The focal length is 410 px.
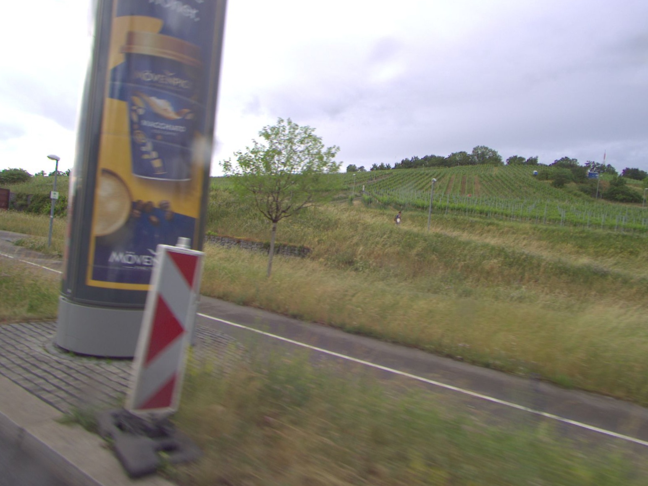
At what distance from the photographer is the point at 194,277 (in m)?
2.80

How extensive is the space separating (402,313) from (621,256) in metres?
24.7

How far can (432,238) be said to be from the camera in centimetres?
2513

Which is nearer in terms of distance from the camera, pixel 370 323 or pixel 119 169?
pixel 119 169

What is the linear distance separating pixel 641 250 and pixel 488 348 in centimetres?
2681

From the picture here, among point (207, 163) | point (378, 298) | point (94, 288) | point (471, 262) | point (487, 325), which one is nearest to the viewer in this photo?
point (94, 288)

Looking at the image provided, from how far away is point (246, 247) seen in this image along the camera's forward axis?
26160mm

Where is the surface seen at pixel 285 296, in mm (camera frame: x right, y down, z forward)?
(-987, 1338, 10711)

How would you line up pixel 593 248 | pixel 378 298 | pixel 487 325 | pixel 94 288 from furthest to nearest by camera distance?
pixel 593 248 → pixel 378 298 → pixel 487 325 → pixel 94 288

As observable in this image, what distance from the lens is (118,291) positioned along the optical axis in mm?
4105

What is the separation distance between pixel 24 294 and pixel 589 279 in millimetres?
22878

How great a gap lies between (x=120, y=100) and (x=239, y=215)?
2890 cm

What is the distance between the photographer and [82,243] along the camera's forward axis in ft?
13.7

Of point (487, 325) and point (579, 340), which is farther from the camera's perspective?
point (487, 325)

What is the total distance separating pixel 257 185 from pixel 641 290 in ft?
62.0

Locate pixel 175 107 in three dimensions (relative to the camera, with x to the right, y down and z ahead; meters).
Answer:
(-1.52, -1.34, 4.30)

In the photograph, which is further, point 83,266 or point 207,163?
point 207,163

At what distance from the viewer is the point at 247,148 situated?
1380cm

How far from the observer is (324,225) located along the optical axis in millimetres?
27794

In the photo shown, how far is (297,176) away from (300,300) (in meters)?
4.25

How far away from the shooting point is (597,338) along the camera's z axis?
27.9 feet

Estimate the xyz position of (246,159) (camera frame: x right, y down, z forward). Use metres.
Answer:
(-2.30, -2.40, 12.46)

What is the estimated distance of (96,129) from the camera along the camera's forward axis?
4.14 meters
